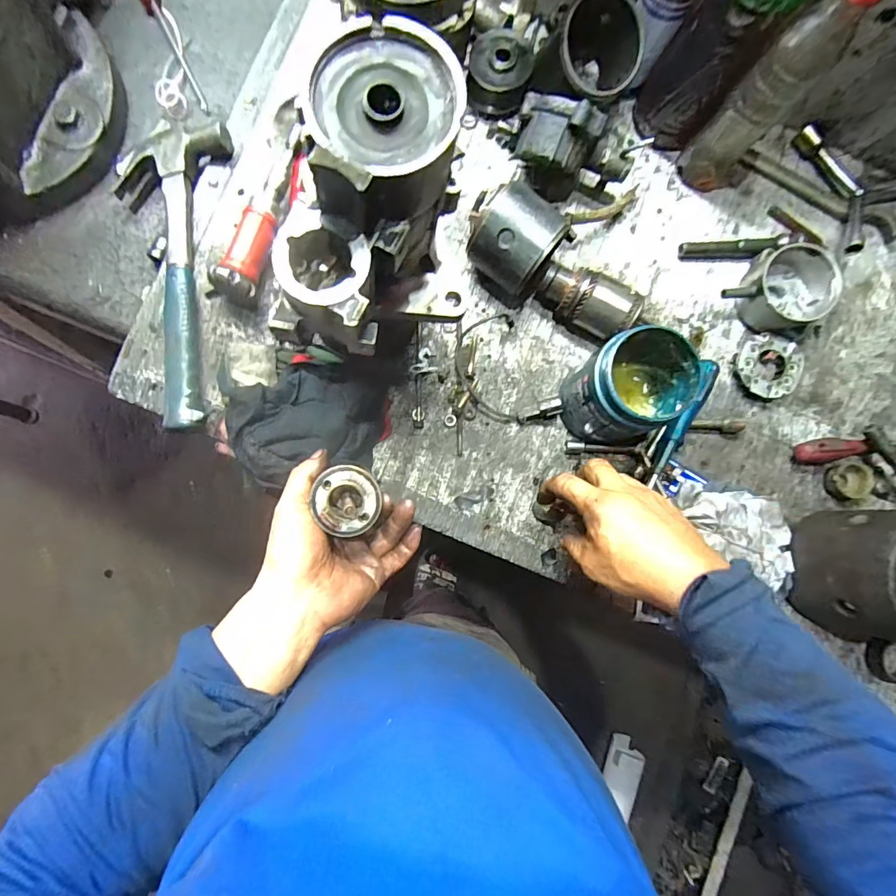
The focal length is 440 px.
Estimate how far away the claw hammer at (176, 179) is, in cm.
46.2
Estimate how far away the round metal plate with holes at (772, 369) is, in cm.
48.2
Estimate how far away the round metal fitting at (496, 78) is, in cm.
47.4
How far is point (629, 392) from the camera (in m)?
0.391
